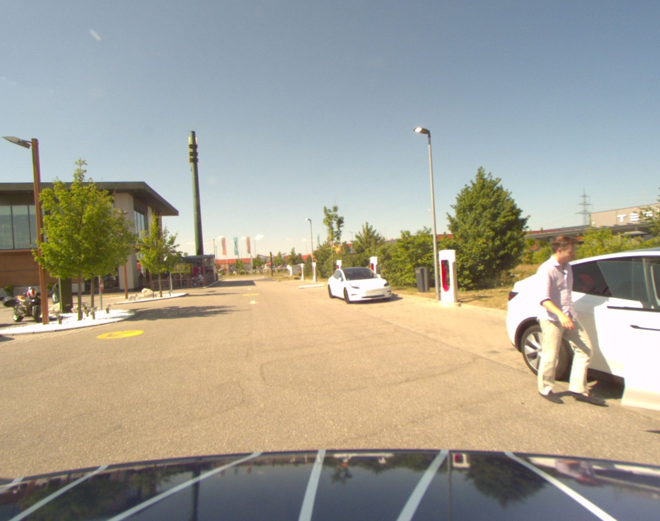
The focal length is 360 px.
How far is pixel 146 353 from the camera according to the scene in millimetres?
7446

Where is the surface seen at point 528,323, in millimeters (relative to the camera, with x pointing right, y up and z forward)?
(2057, -652, 3786)

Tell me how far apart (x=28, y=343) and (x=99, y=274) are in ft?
9.58

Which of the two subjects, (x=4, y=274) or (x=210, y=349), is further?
(x=4, y=274)

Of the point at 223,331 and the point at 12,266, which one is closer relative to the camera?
the point at 223,331

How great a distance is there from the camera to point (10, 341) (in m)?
9.79

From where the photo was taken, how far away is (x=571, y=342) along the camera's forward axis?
390 centimetres

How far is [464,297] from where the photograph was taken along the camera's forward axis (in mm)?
14145

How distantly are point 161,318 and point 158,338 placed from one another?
4154 mm

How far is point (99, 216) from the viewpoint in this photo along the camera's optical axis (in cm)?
1134

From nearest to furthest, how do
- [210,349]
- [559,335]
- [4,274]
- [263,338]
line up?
1. [559,335]
2. [210,349]
3. [263,338]
4. [4,274]

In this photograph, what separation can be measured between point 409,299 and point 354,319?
14.9 feet

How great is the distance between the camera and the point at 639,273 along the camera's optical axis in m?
3.78

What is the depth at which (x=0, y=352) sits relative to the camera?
331 inches

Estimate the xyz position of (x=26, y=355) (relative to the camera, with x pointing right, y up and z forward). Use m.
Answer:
(-6.63, -2.08, 7.76)

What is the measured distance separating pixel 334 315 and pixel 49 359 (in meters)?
7.69

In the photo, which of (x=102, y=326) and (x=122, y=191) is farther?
(x=122, y=191)

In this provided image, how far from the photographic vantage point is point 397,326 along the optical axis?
988cm

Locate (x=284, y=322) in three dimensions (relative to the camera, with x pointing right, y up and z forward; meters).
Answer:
(-1.38, -1.89, 11.07)

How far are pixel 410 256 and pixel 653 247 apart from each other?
11.3m

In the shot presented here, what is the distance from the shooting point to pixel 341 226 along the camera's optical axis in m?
29.0

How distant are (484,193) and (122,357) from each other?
55.5 ft

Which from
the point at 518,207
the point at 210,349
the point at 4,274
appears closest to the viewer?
the point at 210,349
